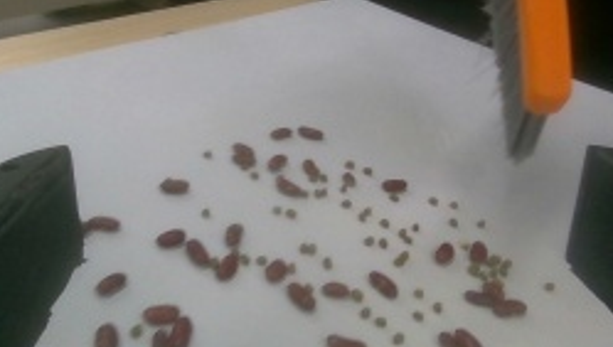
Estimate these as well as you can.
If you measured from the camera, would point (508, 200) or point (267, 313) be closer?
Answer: point (267, 313)
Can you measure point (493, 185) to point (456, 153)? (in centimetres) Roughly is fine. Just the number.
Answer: 4
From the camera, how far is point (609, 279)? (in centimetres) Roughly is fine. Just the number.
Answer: 9
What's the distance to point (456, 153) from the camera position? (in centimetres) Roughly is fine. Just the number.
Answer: 39
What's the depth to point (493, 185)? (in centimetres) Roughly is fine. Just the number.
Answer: 36
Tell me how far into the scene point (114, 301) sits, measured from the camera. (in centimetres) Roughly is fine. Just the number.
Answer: 23
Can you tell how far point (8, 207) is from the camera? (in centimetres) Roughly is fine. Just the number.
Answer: 7
